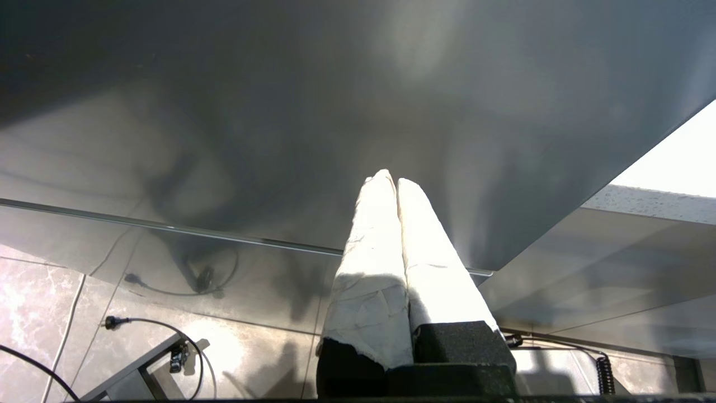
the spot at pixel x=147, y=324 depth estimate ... 983 mm.
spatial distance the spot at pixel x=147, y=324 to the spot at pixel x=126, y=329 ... 55 mm.
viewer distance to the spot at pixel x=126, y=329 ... 972 mm.
